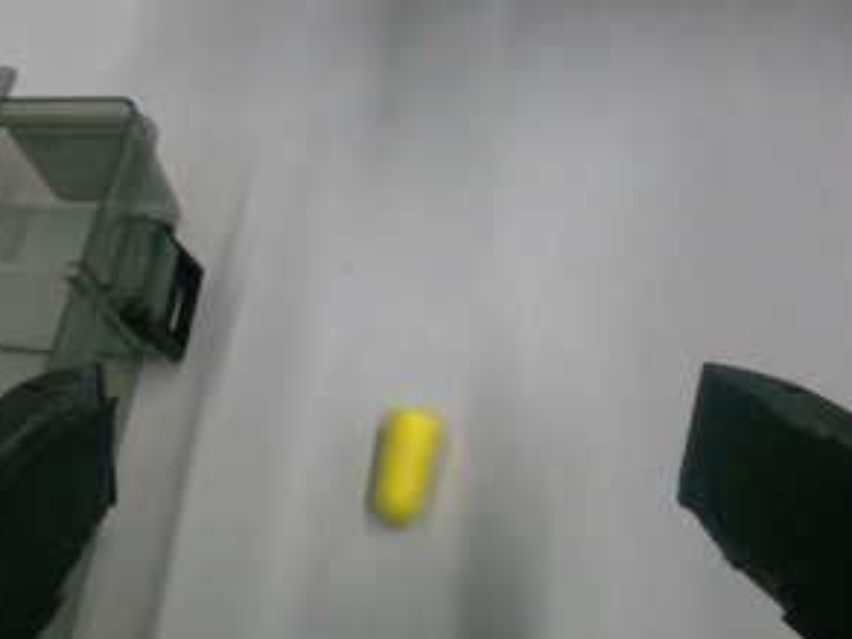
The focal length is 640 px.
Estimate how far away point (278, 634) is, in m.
0.14
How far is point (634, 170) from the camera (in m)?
0.18
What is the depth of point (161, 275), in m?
0.15
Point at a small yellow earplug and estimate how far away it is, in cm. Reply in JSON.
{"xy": [412, 430], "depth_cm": 14.4}
